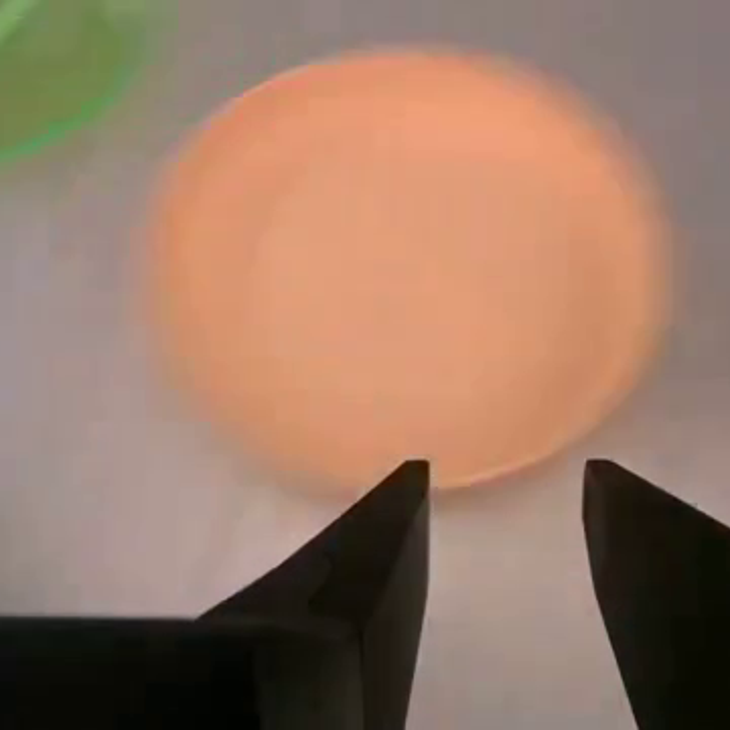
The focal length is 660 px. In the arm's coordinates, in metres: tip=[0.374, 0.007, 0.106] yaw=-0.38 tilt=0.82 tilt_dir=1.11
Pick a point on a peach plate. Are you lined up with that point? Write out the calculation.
Peach plate: pixel (408, 266)
Going straight down, the gripper lands at: (449, 590)
Offset right in the image ≈ -0.015 m
Offset up in the image ≈ 0.119 m
Image right, in the arm's axes = (cos(yaw), sin(yaw)) = (cos(-0.38), sin(-0.38)) = (0.929, -0.371)
Image up, in the arm's axes = (-sin(yaw), cos(yaw)) = (0.371, 0.929)
Move = offset right · image right + offset up · image up = -0.015 · (0.929, -0.371) + 0.119 · (0.371, 0.929) = (0.030, 0.116) m
Goal = tip + move = (0.374, 0.007) + (0.030, 0.116) = (0.404, 0.123) m
Length of the move = √(0.030² + 0.116²) = 0.120 m
Lined up (within 0.02 m)? 0.120 ≥ 0.02, so no
